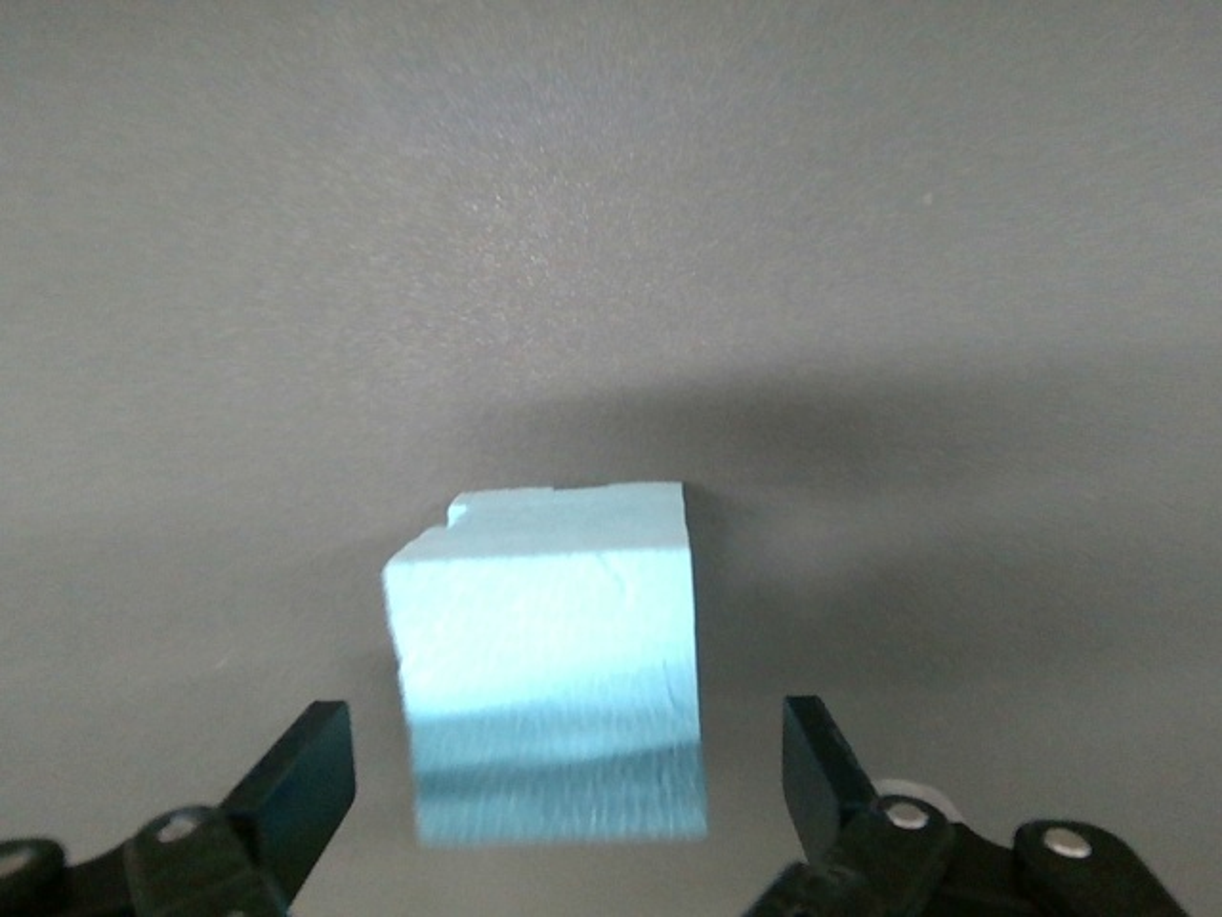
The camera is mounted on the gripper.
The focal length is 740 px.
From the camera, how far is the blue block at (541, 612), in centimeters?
13.6 cm
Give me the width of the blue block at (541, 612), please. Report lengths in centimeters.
5.6 cm
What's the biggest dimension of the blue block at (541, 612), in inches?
3.1 in
